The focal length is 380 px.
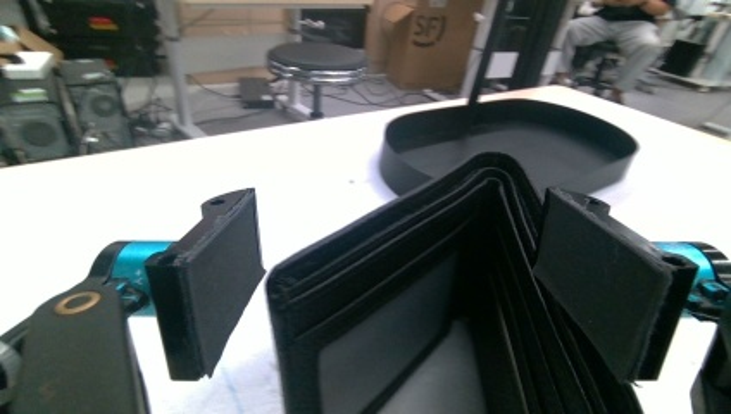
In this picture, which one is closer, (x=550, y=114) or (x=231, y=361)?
(x=231, y=361)

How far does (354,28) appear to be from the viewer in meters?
2.846

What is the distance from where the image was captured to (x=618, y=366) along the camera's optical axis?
0.074 metres

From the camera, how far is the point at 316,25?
1.922m

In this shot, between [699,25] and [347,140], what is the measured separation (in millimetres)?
4750

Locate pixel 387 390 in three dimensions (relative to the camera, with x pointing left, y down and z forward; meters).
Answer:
(-0.009, 0.081, 0.166)

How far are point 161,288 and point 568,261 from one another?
8.9 cm

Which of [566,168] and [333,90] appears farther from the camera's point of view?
[333,90]

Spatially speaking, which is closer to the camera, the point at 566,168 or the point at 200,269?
the point at 200,269

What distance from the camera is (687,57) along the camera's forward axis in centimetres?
353.7

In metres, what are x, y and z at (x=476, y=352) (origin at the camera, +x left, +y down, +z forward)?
(-0.055, 0.072, 0.184)

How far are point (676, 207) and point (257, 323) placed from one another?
37.6 centimetres

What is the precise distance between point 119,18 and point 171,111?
81.6cm

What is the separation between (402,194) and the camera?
296 mm

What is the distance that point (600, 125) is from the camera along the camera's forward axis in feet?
1.406

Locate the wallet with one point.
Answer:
(414, 294)

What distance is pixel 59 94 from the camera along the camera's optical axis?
1.164 meters

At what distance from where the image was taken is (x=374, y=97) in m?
2.478
